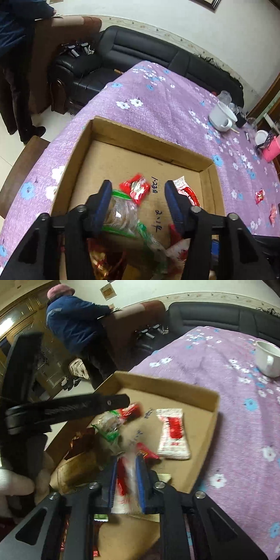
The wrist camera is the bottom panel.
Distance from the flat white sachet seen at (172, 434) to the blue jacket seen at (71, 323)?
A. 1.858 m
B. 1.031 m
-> B
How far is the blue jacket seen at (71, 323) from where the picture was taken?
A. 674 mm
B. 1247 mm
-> A
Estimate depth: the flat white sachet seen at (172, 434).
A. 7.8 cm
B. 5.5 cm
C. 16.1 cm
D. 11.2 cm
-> C
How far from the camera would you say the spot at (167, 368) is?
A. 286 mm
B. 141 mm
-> A
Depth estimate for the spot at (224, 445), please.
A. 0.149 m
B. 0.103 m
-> A
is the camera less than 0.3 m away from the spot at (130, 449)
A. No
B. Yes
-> B
